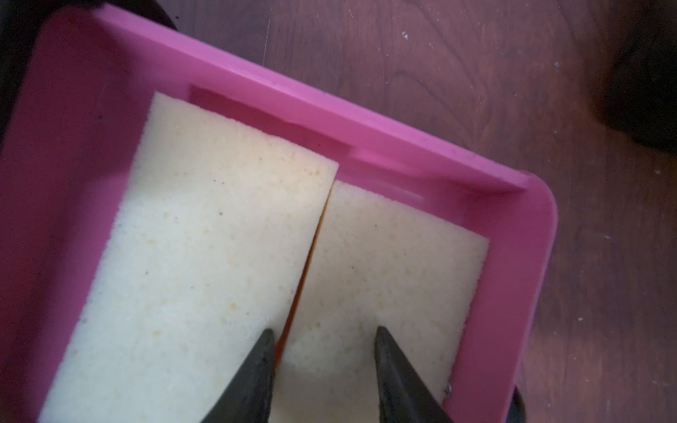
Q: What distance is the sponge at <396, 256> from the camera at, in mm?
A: ~96 millimetres
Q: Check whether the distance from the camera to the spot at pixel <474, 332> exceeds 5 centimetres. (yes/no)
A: Yes
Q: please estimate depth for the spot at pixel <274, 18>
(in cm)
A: ~18.0 centimetres
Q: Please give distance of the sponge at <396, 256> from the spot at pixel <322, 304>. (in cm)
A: ~3.4 centimetres
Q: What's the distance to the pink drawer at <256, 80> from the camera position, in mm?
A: ~79 millimetres
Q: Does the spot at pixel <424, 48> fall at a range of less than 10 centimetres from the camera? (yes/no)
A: No
